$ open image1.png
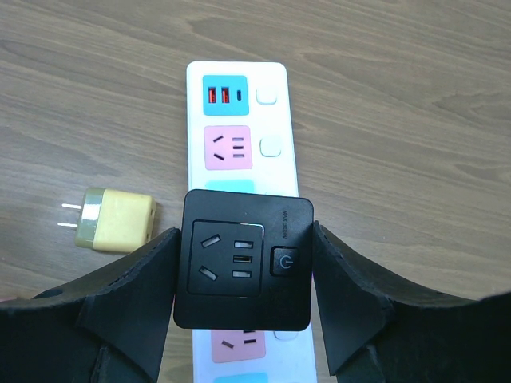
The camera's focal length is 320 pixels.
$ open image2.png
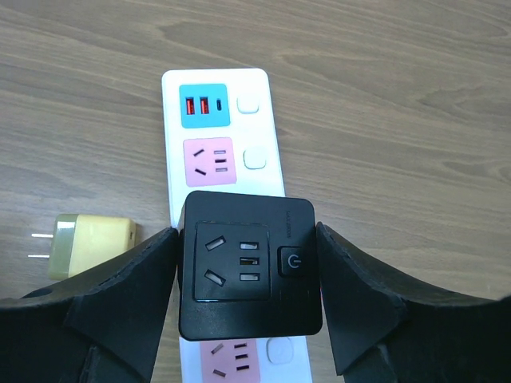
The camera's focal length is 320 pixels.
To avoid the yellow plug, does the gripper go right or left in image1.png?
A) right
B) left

A) right

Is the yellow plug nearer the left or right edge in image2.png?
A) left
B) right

A) left

